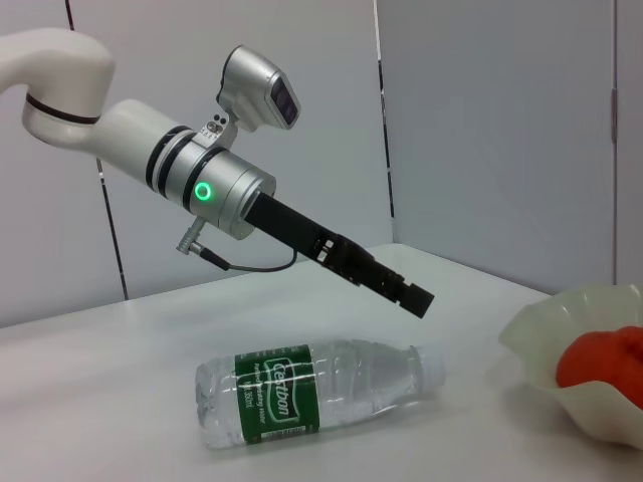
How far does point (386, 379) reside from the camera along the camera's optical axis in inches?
17.20

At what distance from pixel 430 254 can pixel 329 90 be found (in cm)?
27.5

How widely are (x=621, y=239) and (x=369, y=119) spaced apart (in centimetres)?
43.4

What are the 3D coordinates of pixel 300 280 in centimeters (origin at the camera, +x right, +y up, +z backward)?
(-3.7, -5.1, -81.2)

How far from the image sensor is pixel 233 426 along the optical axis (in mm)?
416

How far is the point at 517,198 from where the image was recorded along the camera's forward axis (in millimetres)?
675

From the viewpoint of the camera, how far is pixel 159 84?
2.611ft

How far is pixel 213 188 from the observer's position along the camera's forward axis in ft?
1.392

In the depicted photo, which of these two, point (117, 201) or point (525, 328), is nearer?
point (525, 328)

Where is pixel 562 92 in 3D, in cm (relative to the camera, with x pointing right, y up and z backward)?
(22.4, 14.4, -58.8)

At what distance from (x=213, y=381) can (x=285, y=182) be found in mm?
489

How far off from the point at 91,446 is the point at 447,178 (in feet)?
1.718

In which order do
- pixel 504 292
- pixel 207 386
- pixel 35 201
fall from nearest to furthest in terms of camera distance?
1. pixel 207 386
2. pixel 504 292
3. pixel 35 201

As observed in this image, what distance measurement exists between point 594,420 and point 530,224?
332mm

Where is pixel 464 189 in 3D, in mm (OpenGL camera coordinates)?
(170, 66, -759)

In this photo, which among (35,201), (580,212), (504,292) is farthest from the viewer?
(35,201)

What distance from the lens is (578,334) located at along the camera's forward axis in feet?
1.506

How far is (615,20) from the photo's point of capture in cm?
51.9

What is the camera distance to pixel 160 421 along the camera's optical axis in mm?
482

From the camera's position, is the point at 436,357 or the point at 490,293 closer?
the point at 436,357

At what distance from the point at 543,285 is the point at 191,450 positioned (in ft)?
1.370

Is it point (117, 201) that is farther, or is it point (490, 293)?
point (117, 201)

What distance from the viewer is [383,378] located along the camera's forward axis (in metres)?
0.437
